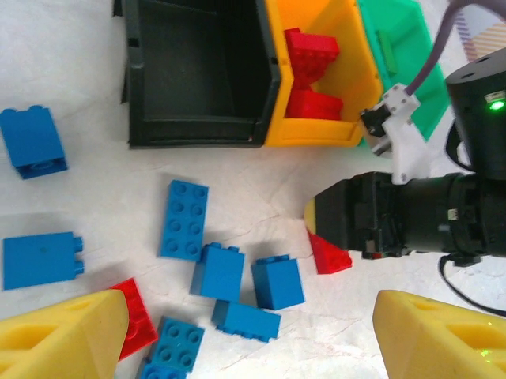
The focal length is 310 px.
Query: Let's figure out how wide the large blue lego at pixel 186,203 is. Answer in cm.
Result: Something like 3 centimetres.
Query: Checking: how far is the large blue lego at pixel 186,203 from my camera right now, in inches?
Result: That's 10 inches.
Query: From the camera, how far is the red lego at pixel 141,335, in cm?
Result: 22 centimetres, roughly.
